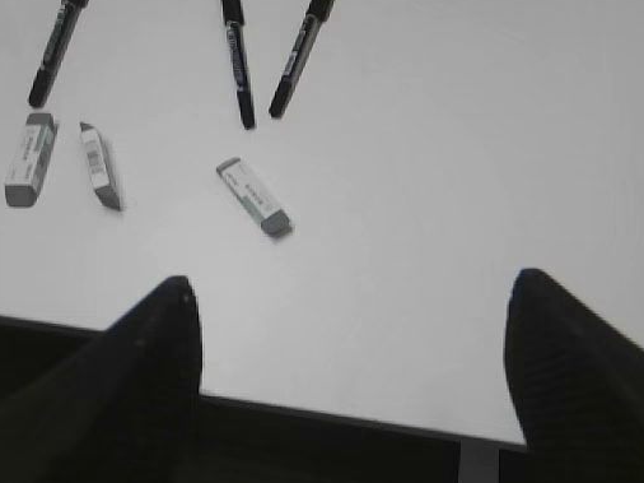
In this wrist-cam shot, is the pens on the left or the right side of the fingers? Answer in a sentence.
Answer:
Relative to my fingers, the pens is on my left.
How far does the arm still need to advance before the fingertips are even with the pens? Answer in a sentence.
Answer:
The axial distance from the jaws to the pens is 33 centimeters.
